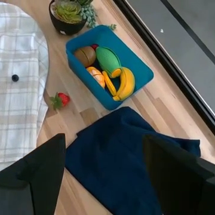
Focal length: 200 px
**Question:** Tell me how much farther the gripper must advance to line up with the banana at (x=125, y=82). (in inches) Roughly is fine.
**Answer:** 14 in.

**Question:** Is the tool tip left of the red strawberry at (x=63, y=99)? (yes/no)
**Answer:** No.

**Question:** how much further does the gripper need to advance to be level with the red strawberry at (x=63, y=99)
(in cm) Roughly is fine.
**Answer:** 31 cm.

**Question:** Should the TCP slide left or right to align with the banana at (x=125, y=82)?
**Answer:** Right.

